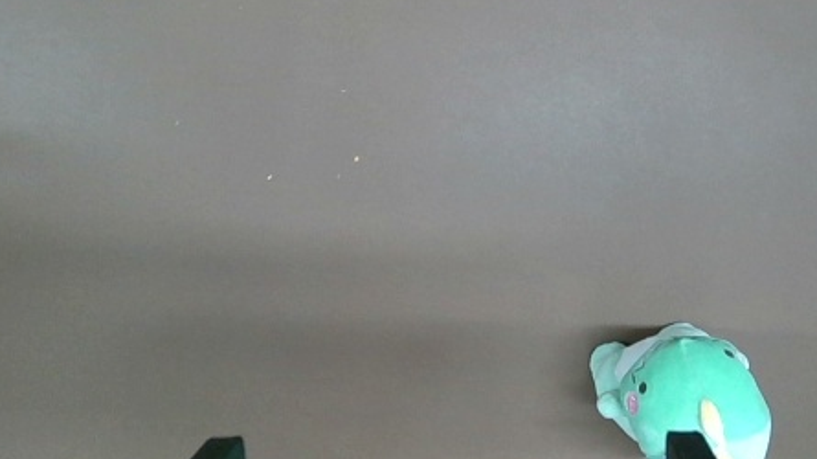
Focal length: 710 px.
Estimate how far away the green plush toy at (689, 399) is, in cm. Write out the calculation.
Physical span ≈ 10.0 cm
Endpoints: (641, 448), (738, 351)
Apparent span = √((738 − 641)² + (448 − 351)²) = 137 px
Depth = focal length × physical span / apparent span = 710 × 10.0 / 137 = 51.8 cm
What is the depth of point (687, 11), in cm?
64.9
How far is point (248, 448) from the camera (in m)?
0.662
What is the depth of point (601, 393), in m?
0.603
